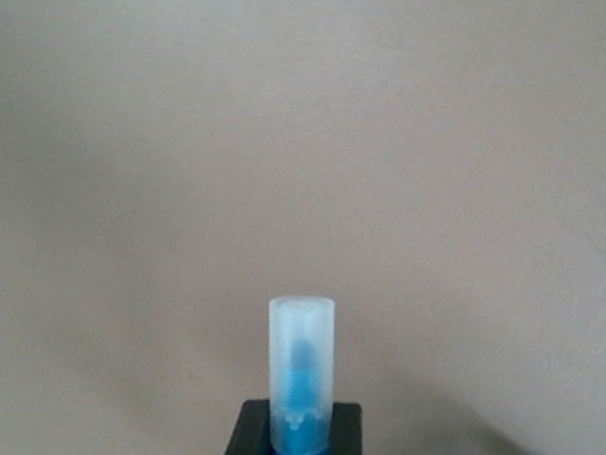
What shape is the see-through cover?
A cylinder
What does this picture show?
A blue object with a cloudy, see-through cover stands between dark gripper fingers in front of a plain greyish-beige surface.
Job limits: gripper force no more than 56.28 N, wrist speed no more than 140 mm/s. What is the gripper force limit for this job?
The gripper force limit is 56.28 N.
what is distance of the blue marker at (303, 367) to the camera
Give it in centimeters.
I'd estimate 14.5 cm.
